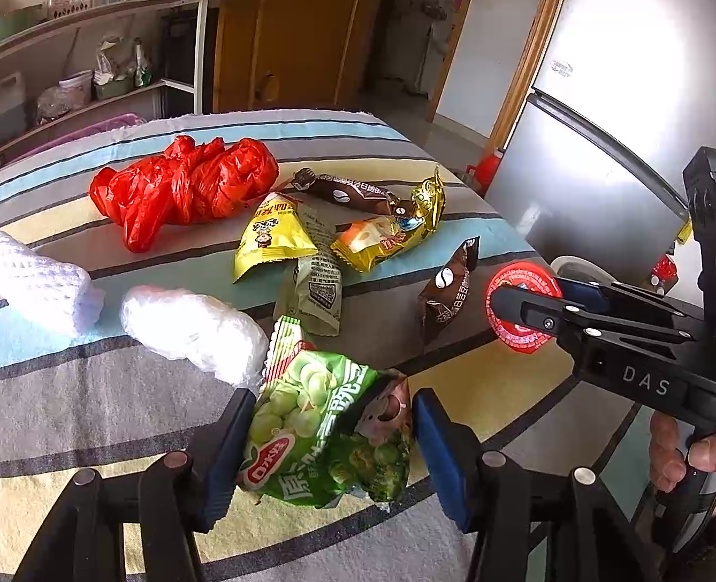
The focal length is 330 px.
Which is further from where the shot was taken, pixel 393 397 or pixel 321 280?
pixel 321 280

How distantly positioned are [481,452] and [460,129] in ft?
8.849

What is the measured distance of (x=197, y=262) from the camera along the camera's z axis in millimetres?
166

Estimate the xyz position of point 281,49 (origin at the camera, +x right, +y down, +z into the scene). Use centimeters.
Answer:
(-27.5, -94.0, 99.6)

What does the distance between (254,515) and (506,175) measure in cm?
85.1

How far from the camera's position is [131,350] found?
0.120 m

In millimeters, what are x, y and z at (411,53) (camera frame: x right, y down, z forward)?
(619, -2552, 2836)

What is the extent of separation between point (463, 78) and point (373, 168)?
2454mm

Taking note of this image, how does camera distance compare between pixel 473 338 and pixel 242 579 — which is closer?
pixel 242 579

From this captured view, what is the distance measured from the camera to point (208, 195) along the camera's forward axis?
0.163 metres

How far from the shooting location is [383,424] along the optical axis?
9.8cm

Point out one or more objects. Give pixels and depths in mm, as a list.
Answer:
- green snack bag [324, 432]: 93 mm

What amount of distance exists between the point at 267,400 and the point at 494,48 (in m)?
2.645

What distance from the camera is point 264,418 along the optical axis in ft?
0.310

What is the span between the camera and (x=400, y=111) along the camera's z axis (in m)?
2.427

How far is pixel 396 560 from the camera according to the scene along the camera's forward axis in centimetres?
9.0

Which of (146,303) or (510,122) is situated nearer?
(146,303)

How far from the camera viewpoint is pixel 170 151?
15.7 cm
